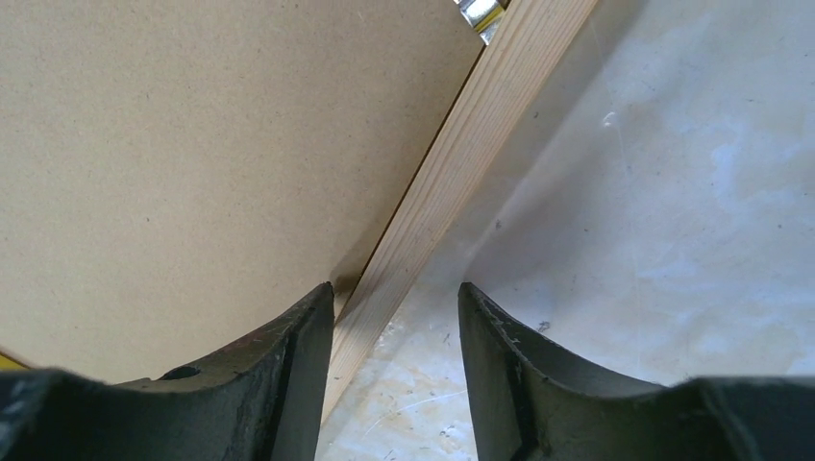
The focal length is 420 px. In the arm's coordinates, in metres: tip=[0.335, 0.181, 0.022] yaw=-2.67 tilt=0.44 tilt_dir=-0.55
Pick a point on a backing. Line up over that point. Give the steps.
Backing: pixel (193, 144)
Spot straight below the gripper: (396, 290)
Error right in the image ≈ -0.069 m
Error up in the image ≈ 0.049 m
Image right, in the arm's axes = (cos(yaw), sin(yaw)) = (cos(-2.67), sin(-2.67)) = (-0.891, -0.454)
Image up, in the arm's axes = (-sin(yaw), cos(yaw)) = (0.454, -0.891)
Move = error right × image right + error up × image up = -0.069 × (-0.891, -0.454) + 0.049 × (0.454, -0.891) = (0.084, -0.012) m
New position = tip + move = (0.335, 0.181) + (0.084, -0.012) = (0.419, 0.169) m
Length of the move = √(0.084² + (-0.012)²) = 0.085 m
Lined up before moving (within 0.02 m)? 0.085 ≥ 0.02, so no
